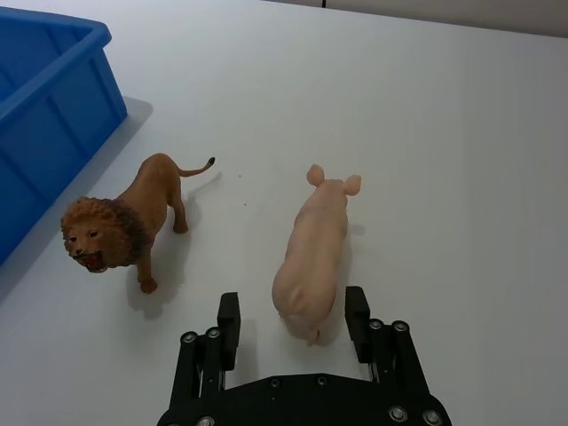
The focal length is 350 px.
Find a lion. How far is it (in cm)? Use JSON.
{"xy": [125, 223], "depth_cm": 16.0}
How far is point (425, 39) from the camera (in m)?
0.376
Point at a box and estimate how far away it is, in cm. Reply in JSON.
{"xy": [43, 107], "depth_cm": 21.5}
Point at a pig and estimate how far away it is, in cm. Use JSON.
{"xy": [314, 253], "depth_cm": 17.1}
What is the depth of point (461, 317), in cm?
19.4
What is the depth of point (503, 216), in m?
0.236
